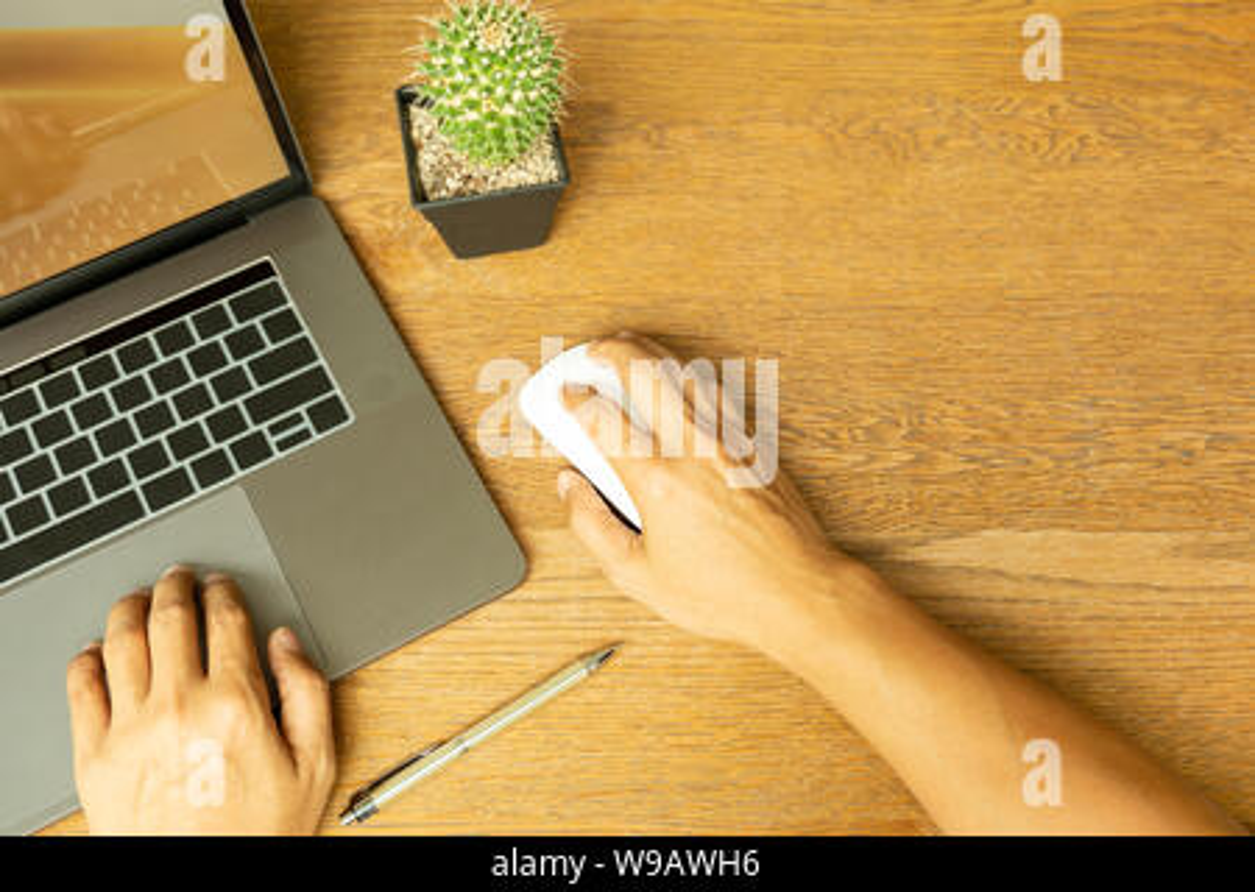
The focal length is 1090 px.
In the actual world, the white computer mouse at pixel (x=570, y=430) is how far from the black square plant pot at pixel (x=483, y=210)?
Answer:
10.5 cm
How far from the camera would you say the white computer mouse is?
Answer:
49.7 cm
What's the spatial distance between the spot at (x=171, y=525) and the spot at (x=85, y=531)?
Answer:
3.6 cm
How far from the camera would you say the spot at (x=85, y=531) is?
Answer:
47.2 cm
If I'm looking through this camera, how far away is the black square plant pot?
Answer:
47.8 cm
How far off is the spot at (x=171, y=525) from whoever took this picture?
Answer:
47.7 cm
